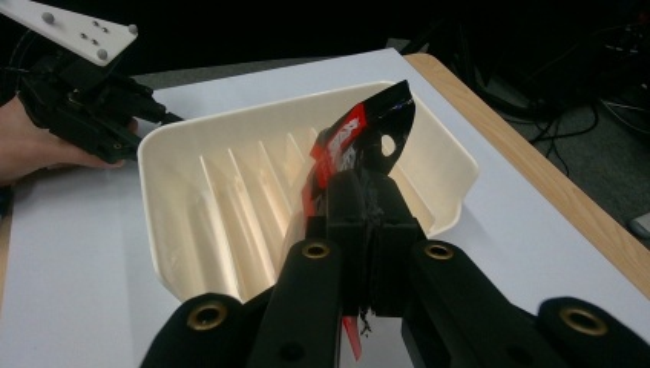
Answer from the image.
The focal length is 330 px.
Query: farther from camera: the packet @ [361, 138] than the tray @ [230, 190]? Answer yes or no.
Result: no
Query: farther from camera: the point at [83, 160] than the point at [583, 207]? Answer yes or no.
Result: no
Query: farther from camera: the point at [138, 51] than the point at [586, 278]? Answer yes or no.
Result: yes
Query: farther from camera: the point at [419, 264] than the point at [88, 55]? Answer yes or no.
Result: no
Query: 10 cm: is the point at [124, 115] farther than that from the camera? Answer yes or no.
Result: yes
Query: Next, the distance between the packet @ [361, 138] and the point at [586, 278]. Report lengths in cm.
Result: roughly 31.3 cm
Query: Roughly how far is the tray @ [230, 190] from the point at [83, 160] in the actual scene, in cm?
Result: roughly 12.7 cm
